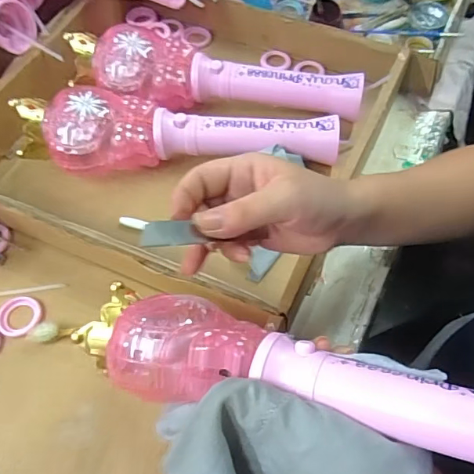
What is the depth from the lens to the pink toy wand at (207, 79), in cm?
48.1
